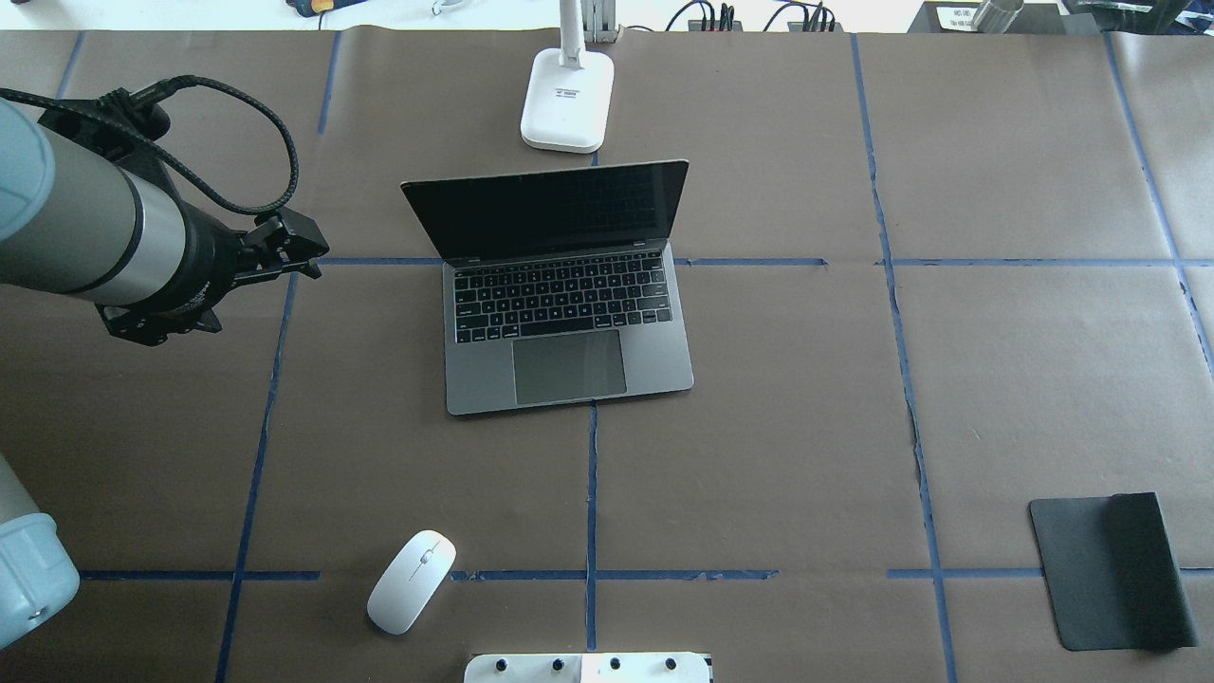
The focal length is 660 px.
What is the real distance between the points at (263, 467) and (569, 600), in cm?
39.8
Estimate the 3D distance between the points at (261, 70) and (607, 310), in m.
0.66
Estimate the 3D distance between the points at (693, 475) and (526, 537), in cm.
20.9
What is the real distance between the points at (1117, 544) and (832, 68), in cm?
74.5
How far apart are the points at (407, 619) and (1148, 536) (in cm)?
84.6
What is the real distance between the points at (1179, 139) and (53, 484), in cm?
158.0
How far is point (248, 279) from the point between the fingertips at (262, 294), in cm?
8.9
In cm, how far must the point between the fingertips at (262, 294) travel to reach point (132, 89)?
18.9
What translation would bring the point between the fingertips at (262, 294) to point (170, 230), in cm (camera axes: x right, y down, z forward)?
4.5, -2.3, -18.4
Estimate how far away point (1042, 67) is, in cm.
102.4
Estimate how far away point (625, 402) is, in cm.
82.8
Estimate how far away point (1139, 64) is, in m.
1.03
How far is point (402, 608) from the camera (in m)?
0.72
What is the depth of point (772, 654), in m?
0.73
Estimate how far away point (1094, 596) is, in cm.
75.9
